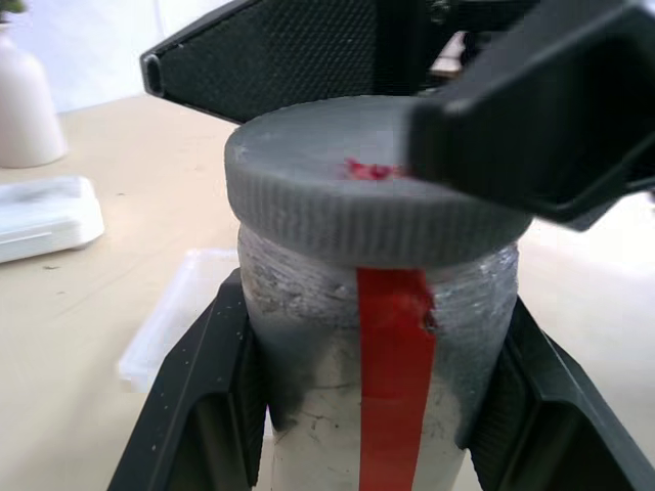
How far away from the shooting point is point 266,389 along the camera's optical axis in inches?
2.83

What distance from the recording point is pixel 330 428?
0.065 m

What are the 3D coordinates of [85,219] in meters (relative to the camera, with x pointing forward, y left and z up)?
(0.278, 0.168, 0.019)

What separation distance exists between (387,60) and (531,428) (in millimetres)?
81

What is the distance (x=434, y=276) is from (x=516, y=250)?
0.017 m

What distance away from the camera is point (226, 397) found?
5.7cm

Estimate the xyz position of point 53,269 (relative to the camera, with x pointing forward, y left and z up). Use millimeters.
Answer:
(257, 176, -15)

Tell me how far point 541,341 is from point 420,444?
0.084 feet

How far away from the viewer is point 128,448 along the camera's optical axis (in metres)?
0.055

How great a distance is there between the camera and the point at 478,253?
2.12 inches

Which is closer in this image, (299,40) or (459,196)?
(459,196)

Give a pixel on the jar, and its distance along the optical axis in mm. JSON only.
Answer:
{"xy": [379, 388], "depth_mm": 59}

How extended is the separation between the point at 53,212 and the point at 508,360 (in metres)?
0.301

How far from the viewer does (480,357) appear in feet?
0.196

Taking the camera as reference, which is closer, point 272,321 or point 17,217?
point 272,321

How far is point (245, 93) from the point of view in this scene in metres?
0.080

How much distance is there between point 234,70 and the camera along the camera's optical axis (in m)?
0.077

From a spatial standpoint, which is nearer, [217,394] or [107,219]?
[217,394]

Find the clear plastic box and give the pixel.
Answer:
(180, 306)
